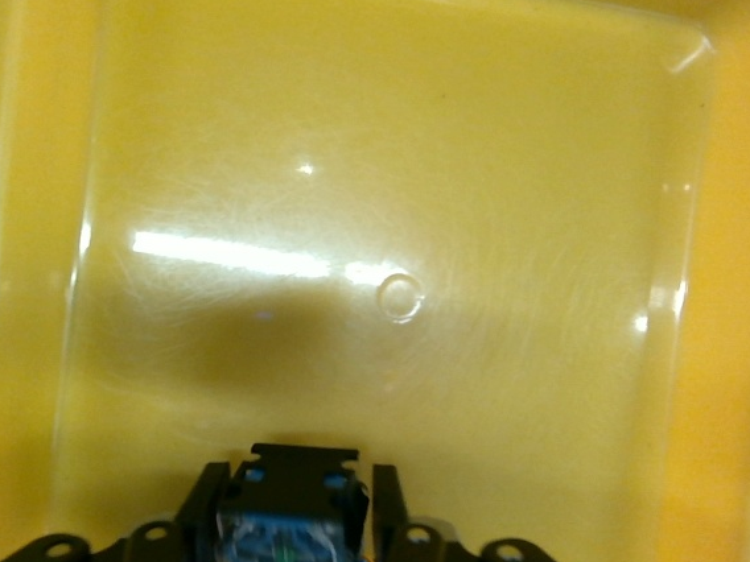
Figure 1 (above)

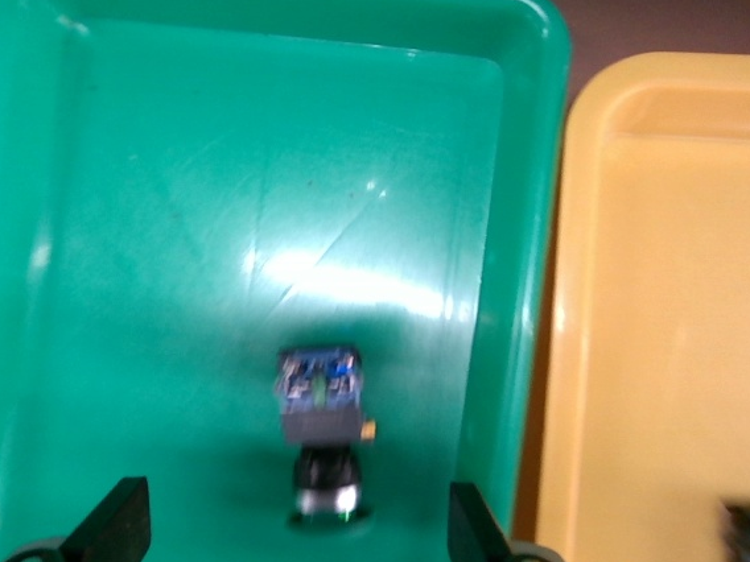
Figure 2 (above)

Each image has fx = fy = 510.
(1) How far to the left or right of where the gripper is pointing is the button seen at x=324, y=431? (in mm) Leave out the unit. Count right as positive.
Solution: +6
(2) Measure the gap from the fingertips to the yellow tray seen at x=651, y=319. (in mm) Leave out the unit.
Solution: 177
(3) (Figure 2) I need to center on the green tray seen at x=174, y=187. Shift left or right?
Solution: left
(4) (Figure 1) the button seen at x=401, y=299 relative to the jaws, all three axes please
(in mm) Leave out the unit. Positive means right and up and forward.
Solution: +33, +61, +21
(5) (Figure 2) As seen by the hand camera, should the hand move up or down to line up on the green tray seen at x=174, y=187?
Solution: up
